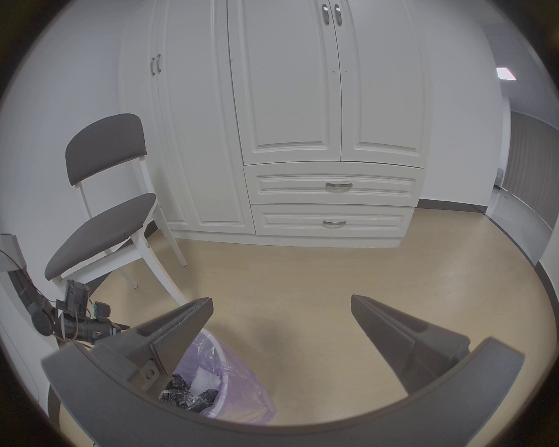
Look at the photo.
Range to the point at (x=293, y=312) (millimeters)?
Approximately 505 mm.

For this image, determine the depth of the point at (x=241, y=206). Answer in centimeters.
Approximately 72.8 cm.

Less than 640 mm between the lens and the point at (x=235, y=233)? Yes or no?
No.

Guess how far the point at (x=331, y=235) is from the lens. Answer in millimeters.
Approximately 732 mm.

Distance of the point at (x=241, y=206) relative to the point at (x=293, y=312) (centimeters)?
Approximately 52.1 cm.

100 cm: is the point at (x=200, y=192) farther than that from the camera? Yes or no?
No.

